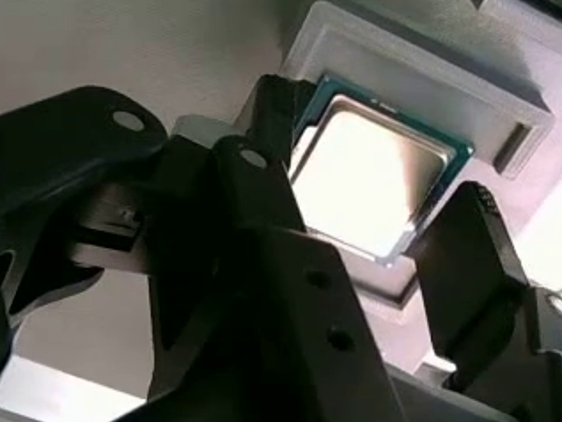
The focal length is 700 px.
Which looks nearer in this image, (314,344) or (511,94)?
(314,344)

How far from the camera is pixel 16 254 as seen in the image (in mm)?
93

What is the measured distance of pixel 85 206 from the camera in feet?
0.341

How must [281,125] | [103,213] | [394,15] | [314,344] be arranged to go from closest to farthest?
[314,344]
[103,213]
[281,125]
[394,15]

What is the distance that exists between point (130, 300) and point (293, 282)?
11.9 centimetres

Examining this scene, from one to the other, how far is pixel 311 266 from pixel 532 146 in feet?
0.269

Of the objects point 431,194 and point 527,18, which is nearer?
point 527,18

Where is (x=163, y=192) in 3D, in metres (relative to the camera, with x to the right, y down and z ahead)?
(-0.018, -0.003, 0.107)

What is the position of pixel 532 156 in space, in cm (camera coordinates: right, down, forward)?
(6.0, -1.3, 16.5)

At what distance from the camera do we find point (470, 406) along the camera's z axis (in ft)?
0.289

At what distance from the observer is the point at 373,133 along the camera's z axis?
15.0 centimetres

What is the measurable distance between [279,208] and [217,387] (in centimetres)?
3.4

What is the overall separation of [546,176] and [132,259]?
0.105m

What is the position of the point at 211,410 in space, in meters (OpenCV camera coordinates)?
(-0.007, 0.021, 0.074)

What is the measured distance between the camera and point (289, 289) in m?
0.084

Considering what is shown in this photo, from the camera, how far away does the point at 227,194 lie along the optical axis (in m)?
0.103

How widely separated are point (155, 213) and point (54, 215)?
0.050 feet

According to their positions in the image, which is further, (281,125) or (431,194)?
(431,194)

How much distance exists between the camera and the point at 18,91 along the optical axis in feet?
0.539

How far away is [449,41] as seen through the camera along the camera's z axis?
0.496ft

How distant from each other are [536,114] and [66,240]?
0.098 m

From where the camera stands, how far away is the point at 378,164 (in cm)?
15.4

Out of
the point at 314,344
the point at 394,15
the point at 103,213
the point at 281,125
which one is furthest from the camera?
the point at 394,15
